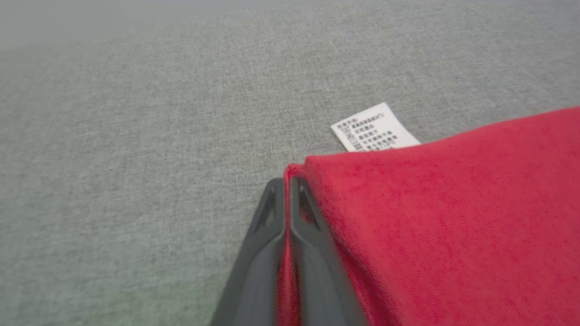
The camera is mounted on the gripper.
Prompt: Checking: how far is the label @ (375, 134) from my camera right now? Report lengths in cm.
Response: 12.2 centimetres

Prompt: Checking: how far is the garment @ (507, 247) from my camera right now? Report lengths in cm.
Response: 8.9 centimetres

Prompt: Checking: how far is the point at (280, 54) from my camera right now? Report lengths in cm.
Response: 16.4 centimetres

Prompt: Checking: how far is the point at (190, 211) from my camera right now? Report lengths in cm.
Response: 10.6 centimetres

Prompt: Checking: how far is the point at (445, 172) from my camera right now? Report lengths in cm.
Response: 10.7 centimetres

